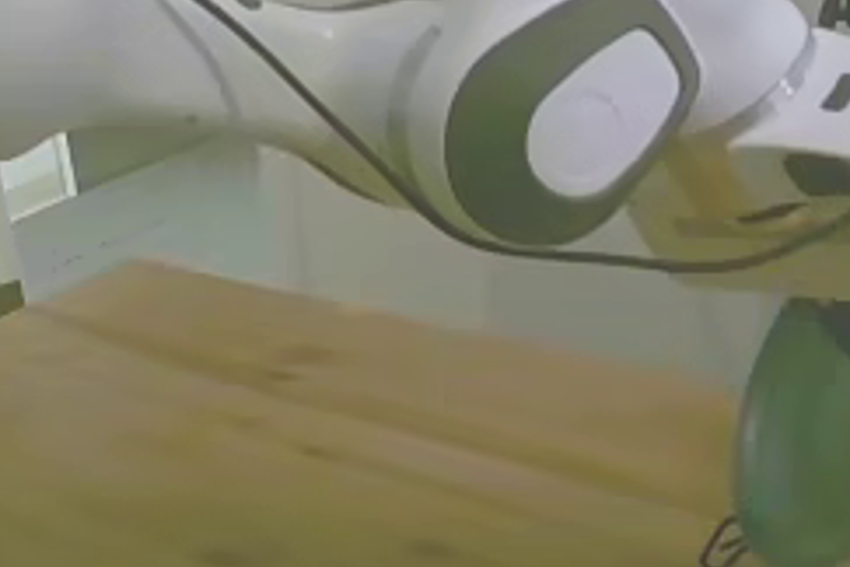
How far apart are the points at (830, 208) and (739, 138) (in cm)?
4.7
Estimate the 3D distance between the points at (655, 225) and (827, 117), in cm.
15.0
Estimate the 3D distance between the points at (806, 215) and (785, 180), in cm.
5.2
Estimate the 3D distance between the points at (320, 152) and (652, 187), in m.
0.166
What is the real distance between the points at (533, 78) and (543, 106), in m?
0.011
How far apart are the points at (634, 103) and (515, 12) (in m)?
0.055
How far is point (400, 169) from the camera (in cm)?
54.5
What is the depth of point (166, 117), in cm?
56.7
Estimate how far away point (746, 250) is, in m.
0.639
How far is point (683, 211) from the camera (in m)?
0.656
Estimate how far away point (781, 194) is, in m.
0.557
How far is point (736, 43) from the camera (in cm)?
54.4
